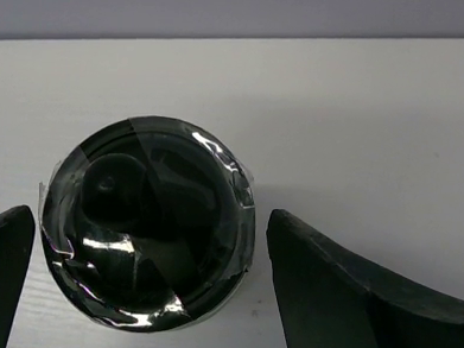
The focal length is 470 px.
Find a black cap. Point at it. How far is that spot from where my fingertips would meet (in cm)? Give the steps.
Where the fingertips would meet: at (148, 219), depth ≈ 14.9 cm
Black cap: at (147, 223), depth ≈ 11.4 cm
Forward = object depth - fingertip depth = 11.4 - 14.9 = -3.5 cm
Right of the fingertips ≈ 0.1 cm
Down from the fingertips ≈ -0.3 cm
Distance = √(forward² + right² + down²) = √((-3.5)² + 0.1² + (-0.3)²) = 3.5 cm
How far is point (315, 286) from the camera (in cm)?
10.0
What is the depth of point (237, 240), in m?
0.117
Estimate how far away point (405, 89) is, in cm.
23.5
